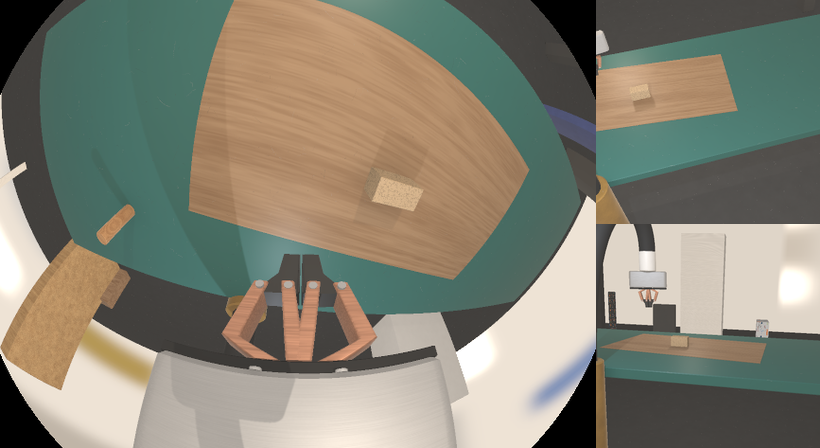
the cylinder at <115, 224> depth (from camera) (mm): 227
depth offset the box at <393, 189> relative to the spot at <292, 63> (mm): 44
closer to viewer the spot at <499, 276> vs the spot at <221, 21>: spot at <221, 21>
which farther the spot at <472, 280> or the spot at <398, 111>: spot at <472, 280>
